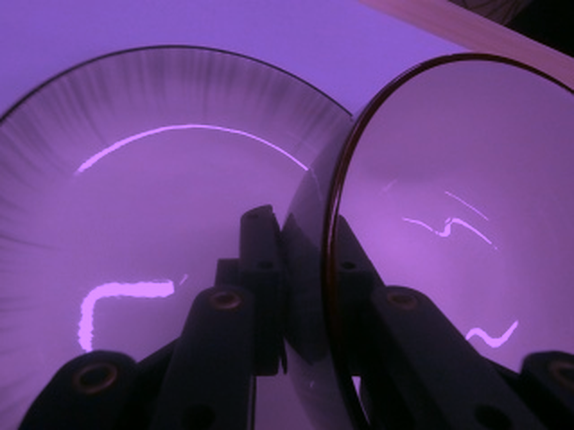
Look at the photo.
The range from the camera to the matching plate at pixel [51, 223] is 128 mm.
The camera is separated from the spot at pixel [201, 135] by 173 mm.
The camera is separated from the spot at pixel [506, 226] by 172 mm.
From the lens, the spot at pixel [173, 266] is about 152 mm away.
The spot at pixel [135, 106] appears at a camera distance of 154 mm.
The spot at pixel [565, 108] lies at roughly 135 mm from the camera.
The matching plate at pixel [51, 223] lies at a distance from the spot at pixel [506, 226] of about 180 mm.
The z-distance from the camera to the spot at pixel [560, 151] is 149 mm.
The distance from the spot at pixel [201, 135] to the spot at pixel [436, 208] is 106 mm.
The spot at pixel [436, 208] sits 169 mm from the camera.
